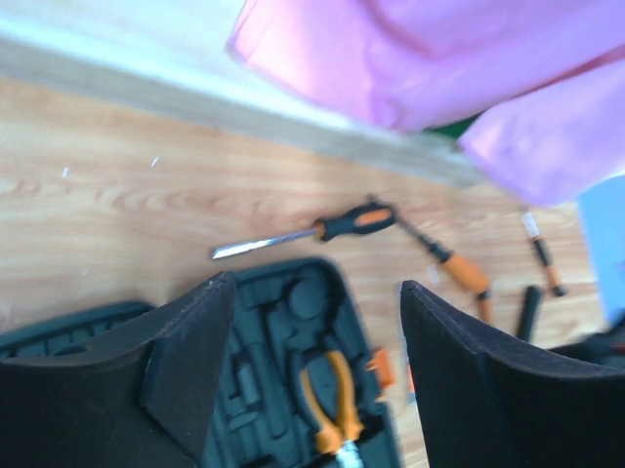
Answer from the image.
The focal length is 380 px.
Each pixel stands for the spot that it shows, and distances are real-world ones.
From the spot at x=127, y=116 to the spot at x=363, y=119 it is 242mm.
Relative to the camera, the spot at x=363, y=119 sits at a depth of 430mm.
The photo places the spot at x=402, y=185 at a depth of 455mm.
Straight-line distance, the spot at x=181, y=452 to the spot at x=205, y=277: 232mm.
